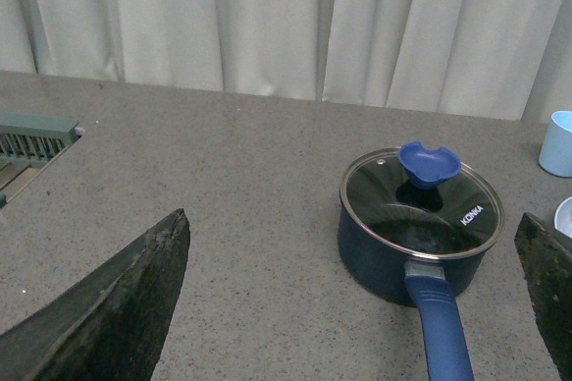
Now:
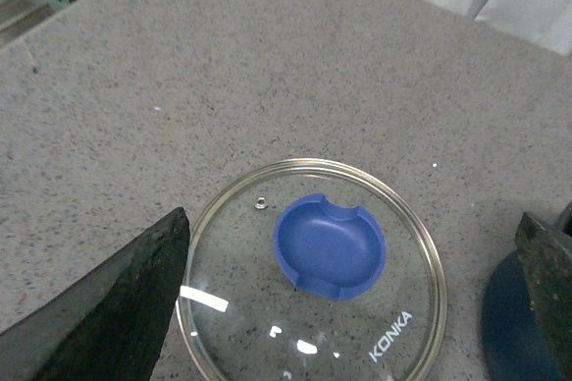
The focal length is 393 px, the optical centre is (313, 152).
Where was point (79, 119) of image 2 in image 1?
[85, 210]
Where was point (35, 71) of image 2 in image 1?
[49, 193]
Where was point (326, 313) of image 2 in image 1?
[252, 261]
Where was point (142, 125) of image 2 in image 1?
[125, 204]
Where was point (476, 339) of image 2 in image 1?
[338, 254]
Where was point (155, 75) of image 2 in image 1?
[125, 178]
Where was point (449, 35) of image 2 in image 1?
[306, 113]
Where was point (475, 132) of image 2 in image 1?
[327, 160]
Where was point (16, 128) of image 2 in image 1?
[48, 223]
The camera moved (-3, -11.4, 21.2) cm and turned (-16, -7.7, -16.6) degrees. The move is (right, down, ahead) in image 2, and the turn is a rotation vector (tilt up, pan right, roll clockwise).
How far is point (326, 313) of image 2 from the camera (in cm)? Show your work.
Same point in image 1: (252, 261)
Lens distortion: small
Without the rotation = (252, 261) rotated by (16, 7.7, 16.6) degrees = (294, 136)
Disparity in y = 136 - 313 = -177 px
Pixels from centre = 136 - 152 = -16 px
Depth = (focal length * move down - pixels from centre * move ahead) / disparity = (393 * (-11.4) - (-16) * 21.2) / (-177) = (-4480.2 - (-339.2)) / (-177) = -4141 / (-177) = 23.4 cm
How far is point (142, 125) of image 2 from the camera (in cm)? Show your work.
Same point in image 1: (125, 204)
Lens distortion: small
Without the rotation = (125, 204) rotated by (16, 7.7, 16.6) degrees = (192, 48)
Disparity in y = 48 - 125 = -77 px
Pixels from centre = 48 - 152 = -104 px
Depth = (focal length * move down - pixels from centre * move ahead) / disparity = (393 * (-11.4) - (-104) * 21.2) / (-77) = (-4480.2 - (-2204.8)) / (-77) = -2275.4 / (-77) = 29.6 cm
